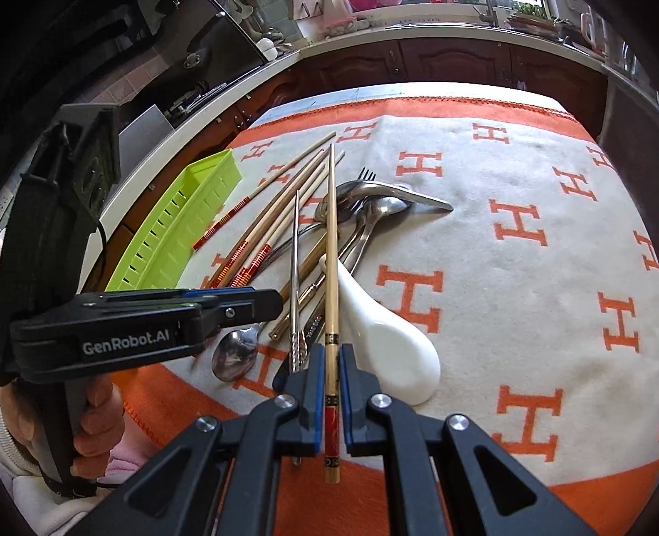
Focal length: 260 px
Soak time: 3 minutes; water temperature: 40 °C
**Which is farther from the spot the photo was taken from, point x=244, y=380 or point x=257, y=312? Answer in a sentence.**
I'd go with point x=244, y=380.

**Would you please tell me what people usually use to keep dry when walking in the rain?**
An umbrella or raincoat

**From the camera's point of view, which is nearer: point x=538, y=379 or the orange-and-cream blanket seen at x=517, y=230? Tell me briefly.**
Point x=538, y=379, by the look of it.

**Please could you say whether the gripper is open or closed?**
The gripper is closed on a chopstick.

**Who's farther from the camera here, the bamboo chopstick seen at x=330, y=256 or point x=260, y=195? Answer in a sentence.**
That's point x=260, y=195.

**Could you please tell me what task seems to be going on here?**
Sorting utensils

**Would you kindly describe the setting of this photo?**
It is a kitchen, with a counter running along the back.

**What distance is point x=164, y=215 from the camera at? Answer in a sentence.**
I'd estimate 32.7 cm.

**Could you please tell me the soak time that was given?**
The soak time is 3 minutes.

